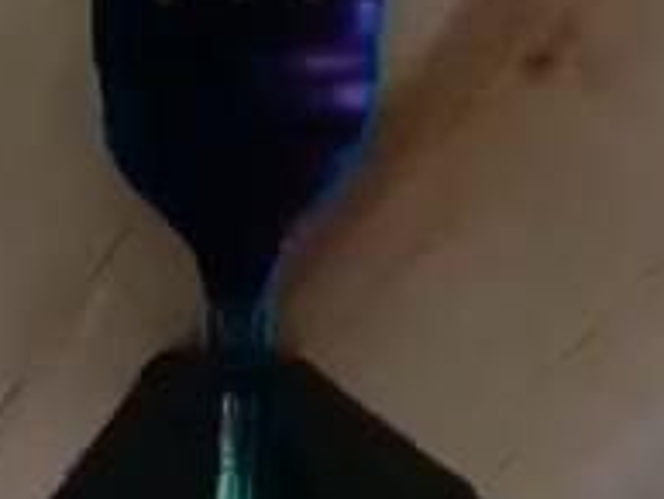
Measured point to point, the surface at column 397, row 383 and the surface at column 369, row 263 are 14 millimeters apart.
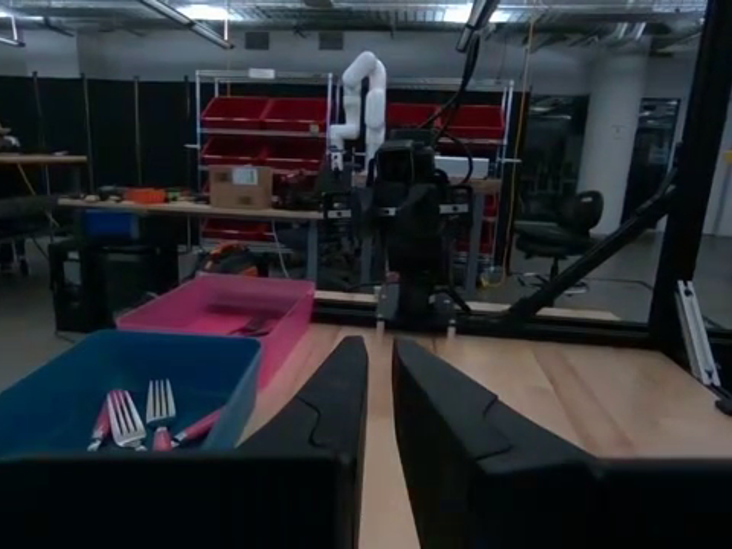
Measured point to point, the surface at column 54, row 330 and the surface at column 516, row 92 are 3905 millimeters apart.
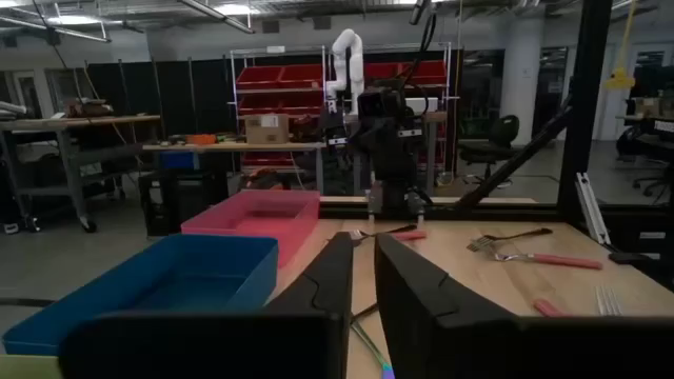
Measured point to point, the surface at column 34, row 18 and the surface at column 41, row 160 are 2267 millimeters apart.
